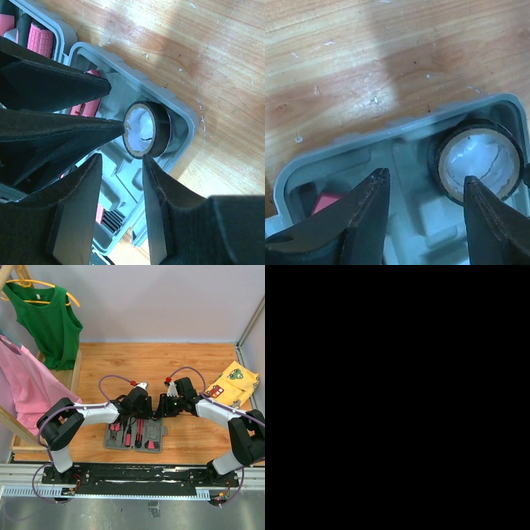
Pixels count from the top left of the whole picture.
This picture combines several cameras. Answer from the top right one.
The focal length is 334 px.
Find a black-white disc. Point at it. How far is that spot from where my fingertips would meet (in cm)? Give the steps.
Where the fingertips would meet: pixel (425, 179), depth ≈ 14.9 cm
Black-white disc: pixel (479, 161), depth ≈ 16.5 cm
Ahead = object depth − fingertip depth = 16.5 − 14.9 = 1.6 cm
Right of the fingertips ≈ 2.7 cm
Down from the fingertips ≈ -0.7 cm
Straight-line distance = √(ahead² + right² + down²) = √(1.6² + 2.7² + (-0.7)²) = 3.2 cm
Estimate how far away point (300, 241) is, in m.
0.070
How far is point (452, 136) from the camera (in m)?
0.155
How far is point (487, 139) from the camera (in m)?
0.161
